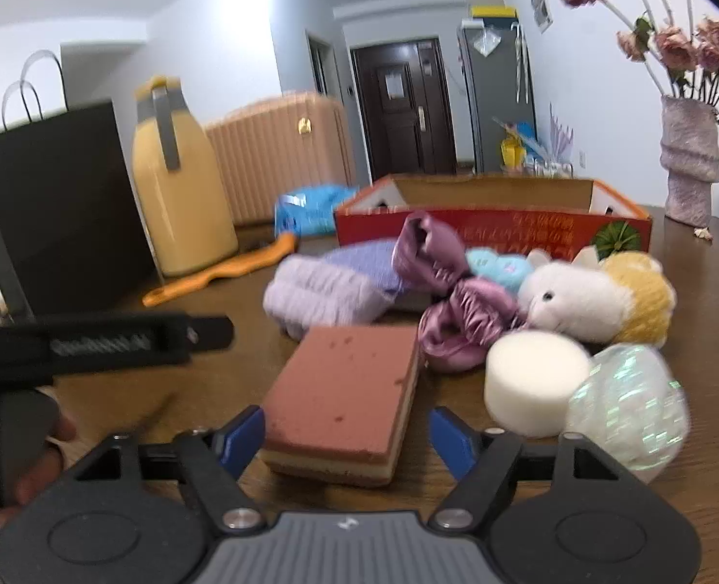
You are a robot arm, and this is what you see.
Quick sanity check: the surface at (142,171) more than 200 mm out from the camera?
(A) No
(B) Yes
Answer: (B) Yes
Quick sanity check: the surface at (604,428) more than 160 mm out from the camera?
(A) No
(B) Yes
Answer: (A) No
Quick sanity check: the surface at (620,201) more than 480 mm out from the camera?
(A) Yes
(B) No
Answer: (B) No
Quick sanity check: the surface at (218,182) more than 700 mm out from the camera?
(A) No
(B) Yes
Answer: (A) No
Quick sanity check: the surface at (425,154) more than 2900 mm out from the camera?
(A) Yes
(B) No
Answer: (A) Yes
